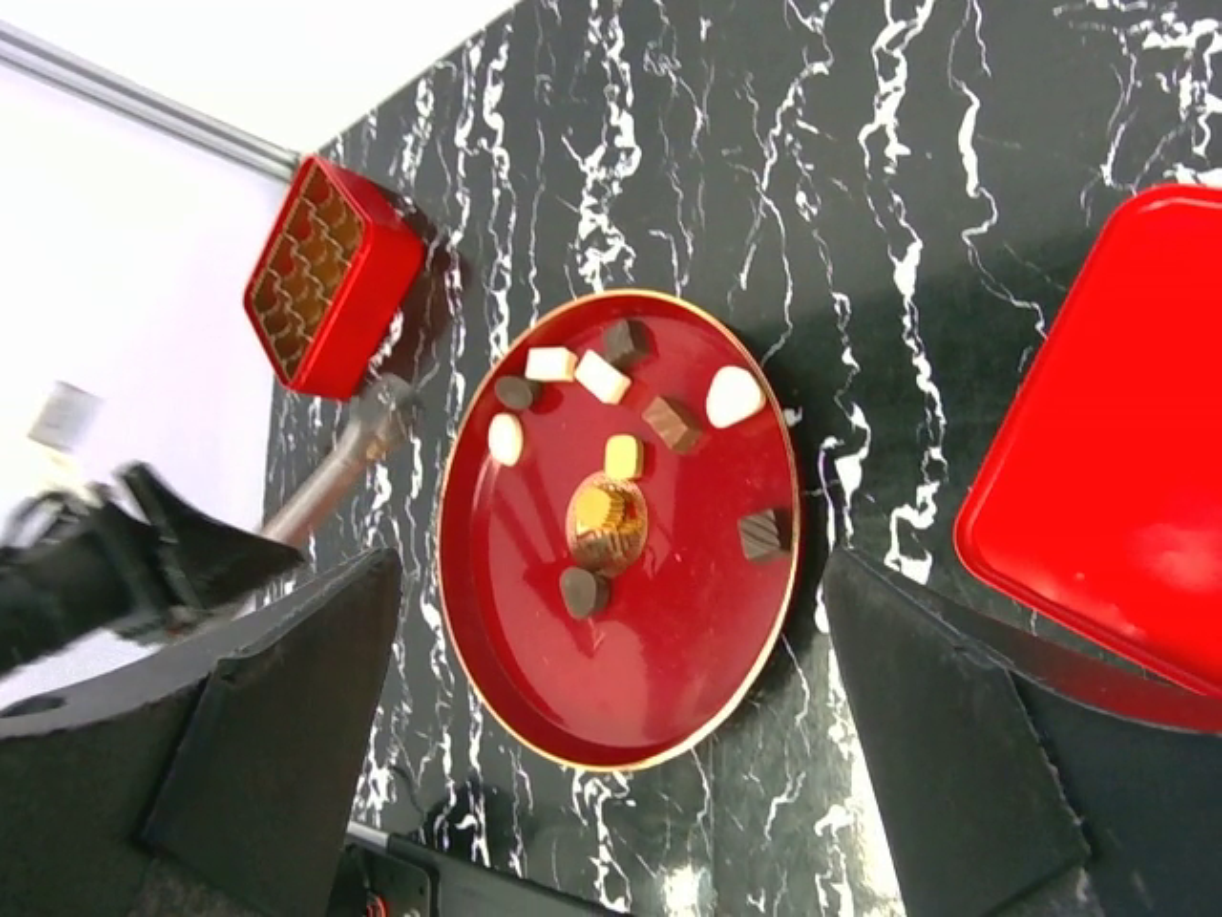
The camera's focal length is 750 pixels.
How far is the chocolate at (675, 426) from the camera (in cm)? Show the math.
True size ~ 3.7 cm
Opposite edges: (652, 402), (693, 444)
Size in pixels = sqrt((693 - 652)**2 + (444 - 402)**2) = 59 px
Depth = focal length * true size / size in pixels = 750 * 3.7 / 59 = 47.0 cm
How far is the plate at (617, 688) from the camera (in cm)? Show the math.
True size ~ 29.6 cm
Opposite edges: (620, 291), (620, 768)
Size in pixels = 768 - 291 = 477 px
Depth = focal length * true size / size in pixels = 750 * 29.6 / 477 = 46.5 cm
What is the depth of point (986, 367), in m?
0.359
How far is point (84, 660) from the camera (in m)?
0.734
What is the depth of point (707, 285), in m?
0.474
